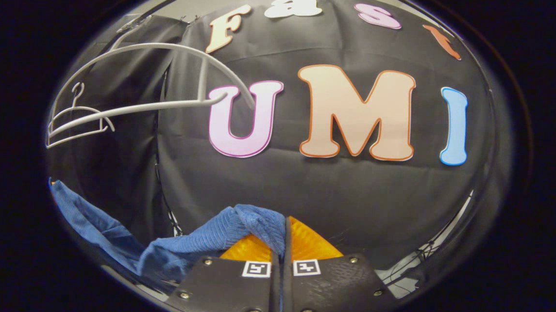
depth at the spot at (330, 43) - 13.4 inches.
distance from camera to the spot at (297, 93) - 17.0 inches.
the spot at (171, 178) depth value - 23.9 inches.
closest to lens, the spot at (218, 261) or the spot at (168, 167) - The spot at (218, 261).
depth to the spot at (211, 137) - 21.3 inches.
